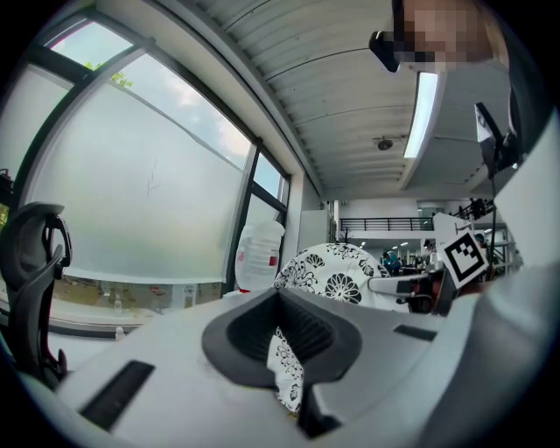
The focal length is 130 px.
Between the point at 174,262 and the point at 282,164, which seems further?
the point at 282,164

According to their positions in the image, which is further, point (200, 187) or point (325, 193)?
point (325, 193)

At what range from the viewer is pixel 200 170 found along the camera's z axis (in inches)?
40.50

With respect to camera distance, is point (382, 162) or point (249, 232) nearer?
point (249, 232)

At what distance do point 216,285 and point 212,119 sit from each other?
1.703 meters

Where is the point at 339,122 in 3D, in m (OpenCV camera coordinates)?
(0.807, -1.405, 1.453)

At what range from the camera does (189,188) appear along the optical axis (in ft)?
3.136

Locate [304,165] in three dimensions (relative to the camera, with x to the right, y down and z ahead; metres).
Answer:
(0.447, -1.072, 2.230)

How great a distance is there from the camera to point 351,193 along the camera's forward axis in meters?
2.670

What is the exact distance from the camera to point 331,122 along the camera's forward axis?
4.864 ft

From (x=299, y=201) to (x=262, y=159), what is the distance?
2.723 ft

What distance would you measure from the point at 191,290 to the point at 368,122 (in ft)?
9.197

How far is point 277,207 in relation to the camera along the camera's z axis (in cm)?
196.8

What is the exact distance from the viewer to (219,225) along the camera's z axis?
3.957 feet

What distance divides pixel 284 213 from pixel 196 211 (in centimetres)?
130.3

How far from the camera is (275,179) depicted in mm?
2050

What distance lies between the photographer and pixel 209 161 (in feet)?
3.590

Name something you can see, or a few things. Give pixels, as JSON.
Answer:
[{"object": "cushion", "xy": [337, 271]}]
